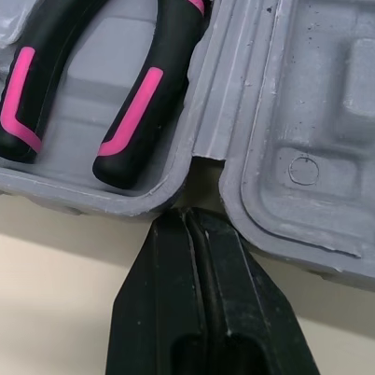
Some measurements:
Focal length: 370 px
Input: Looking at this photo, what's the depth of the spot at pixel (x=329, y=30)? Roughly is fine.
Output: The distance between the lens and the spot at pixel (x=329, y=30) is 116 mm.
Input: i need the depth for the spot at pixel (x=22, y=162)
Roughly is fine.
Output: Seen from the camera, the spot at pixel (x=22, y=162) lies at a depth of 105 mm.
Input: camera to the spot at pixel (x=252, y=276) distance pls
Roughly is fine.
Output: From where the picture was taken, the spot at pixel (x=252, y=276) is about 72 mm away.
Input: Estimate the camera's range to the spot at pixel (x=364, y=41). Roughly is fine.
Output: From where the picture was taken, the spot at pixel (x=364, y=41) is about 104 mm away.
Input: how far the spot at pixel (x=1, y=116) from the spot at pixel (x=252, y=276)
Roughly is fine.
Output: Measured in 3D, the distance from the spot at pixel (x=1, y=116) to the spot at pixel (x=252, y=276) is 75 mm.
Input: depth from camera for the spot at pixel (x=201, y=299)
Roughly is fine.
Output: Seen from the camera, the spot at pixel (x=201, y=299) lies at a depth of 65 mm.
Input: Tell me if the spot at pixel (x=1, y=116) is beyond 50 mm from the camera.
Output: yes
